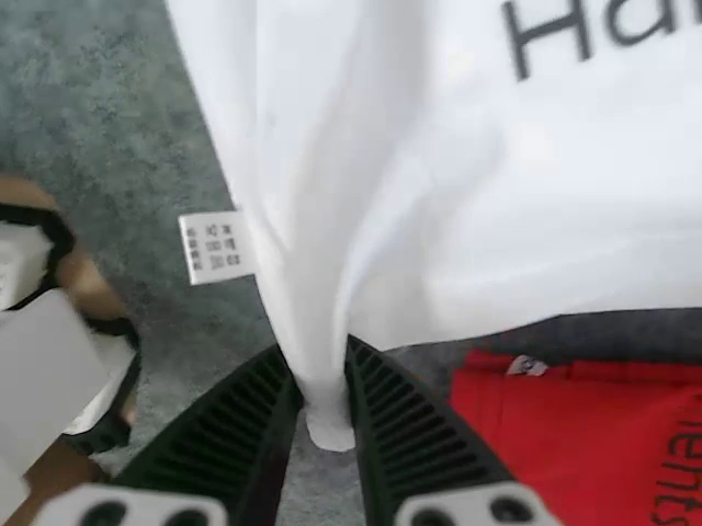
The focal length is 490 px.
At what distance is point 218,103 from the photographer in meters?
0.140

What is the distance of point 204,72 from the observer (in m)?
0.138

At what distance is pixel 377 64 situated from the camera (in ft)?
0.428

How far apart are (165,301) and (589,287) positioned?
0.512 feet

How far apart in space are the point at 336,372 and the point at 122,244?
0.115m

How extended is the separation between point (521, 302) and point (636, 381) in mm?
47

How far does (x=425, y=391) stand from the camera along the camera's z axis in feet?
0.345

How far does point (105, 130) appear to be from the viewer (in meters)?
0.171

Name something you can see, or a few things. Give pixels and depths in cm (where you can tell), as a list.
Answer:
- small care label (212, 243)
- white shirt (438, 187): 14.2 cm

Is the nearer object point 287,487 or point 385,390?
point 385,390

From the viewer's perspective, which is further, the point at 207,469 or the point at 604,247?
the point at 604,247

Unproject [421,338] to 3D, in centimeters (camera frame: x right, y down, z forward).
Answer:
(2.0, 2.5, 16.3)

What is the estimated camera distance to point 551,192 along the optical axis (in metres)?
0.138

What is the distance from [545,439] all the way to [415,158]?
10.5 cm

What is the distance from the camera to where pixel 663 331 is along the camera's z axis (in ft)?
0.538

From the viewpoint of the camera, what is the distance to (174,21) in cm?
14.9

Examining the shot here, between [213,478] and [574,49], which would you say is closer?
[213,478]

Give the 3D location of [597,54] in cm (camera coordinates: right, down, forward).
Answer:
(5.9, -5.2, 12.4)
